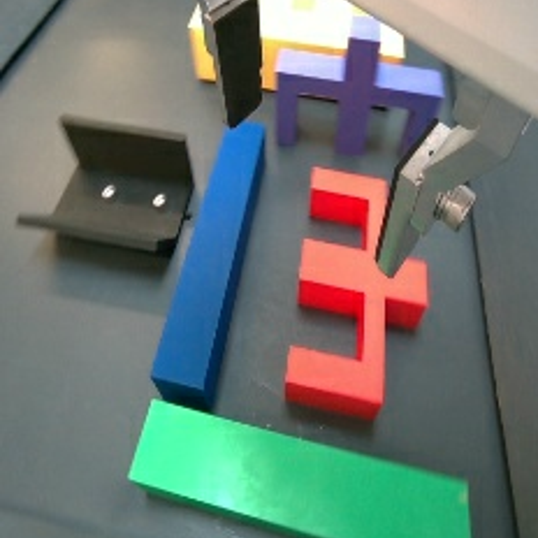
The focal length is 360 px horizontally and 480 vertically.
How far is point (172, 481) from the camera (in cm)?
21.3
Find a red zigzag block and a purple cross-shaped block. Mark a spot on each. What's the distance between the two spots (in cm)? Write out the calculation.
Red zigzag block: pixel (332, 277), depth ≈ 28.7 cm
Purple cross-shaped block: pixel (360, 82), depth ≈ 33.5 cm
Offset in the image plane ≈ 13.7 cm
Depth offset = 33.5 − 28.7 = 4.8 cm
Total distance = √(offset in the image plane² + depth offset²) = √(13.7² + 4.8²) = 14.5 cm
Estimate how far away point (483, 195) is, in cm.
34.6
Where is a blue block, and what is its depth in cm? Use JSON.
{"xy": [186, 367], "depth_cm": 24.4}
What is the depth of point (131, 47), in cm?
46.5
